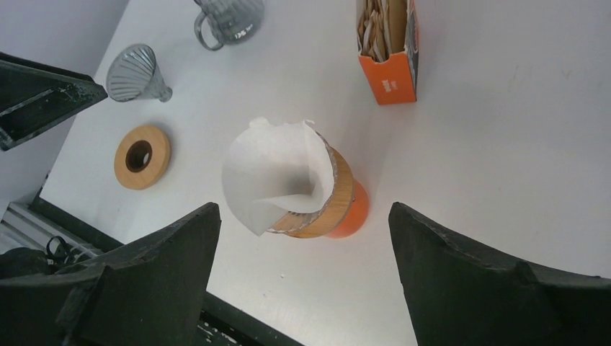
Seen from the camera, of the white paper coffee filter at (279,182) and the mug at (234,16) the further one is the mug.
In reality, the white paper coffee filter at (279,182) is 9.4 cm wide.
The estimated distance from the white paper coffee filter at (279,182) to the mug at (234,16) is 38.0 cm.
